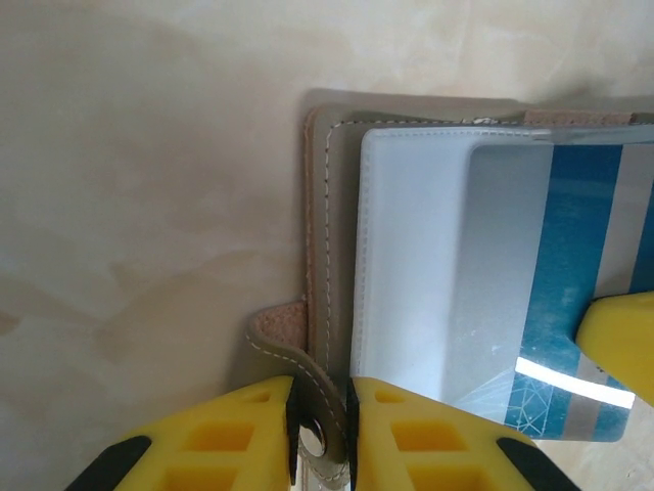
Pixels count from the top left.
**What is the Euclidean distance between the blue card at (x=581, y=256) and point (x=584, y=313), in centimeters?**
1.7 cm

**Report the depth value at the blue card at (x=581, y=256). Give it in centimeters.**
10.3 cm

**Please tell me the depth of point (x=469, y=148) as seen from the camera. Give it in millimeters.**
89 mm

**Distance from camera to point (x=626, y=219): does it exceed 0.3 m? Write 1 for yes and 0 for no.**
0

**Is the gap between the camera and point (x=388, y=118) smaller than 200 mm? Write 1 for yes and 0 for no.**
1

